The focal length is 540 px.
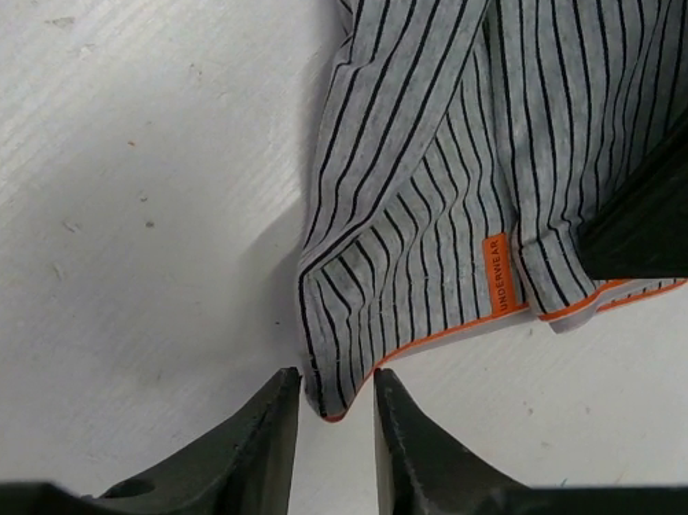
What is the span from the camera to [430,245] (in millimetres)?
170

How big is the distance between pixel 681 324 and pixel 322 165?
0.184 m

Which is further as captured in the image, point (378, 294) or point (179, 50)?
point (378, 294)

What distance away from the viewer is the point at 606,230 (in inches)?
6.50

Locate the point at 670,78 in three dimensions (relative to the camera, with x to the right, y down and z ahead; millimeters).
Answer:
(107, -58, 172)

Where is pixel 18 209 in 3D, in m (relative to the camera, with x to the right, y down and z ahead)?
(-0.079, -0.011, 0.133)

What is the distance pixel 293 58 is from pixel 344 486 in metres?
0.142

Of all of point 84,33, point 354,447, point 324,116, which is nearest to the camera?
point 84,33

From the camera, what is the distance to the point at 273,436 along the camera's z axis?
0.327 ft

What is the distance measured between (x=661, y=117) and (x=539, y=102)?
0.048 m

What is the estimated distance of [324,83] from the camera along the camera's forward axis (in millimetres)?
150

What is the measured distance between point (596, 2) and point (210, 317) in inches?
5.78

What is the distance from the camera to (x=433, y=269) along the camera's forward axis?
6.80 inches

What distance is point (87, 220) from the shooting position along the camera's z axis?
13.8cm

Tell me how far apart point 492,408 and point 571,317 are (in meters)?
0.047

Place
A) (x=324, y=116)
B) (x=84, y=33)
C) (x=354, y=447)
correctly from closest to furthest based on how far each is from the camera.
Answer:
(x=84, y=33) → (x=324, y=116) → (x=354, y=447)

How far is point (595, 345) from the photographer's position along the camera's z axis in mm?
214

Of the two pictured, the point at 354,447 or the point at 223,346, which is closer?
the point at 223,346

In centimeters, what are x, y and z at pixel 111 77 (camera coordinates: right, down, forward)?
(-5.5, -4.3, 13.2)

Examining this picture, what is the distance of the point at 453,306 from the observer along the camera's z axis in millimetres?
178

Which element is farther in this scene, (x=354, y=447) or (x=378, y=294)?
(x=354, y=447)

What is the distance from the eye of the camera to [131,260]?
0.474ft

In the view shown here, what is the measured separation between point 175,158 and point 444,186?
3.06 inches
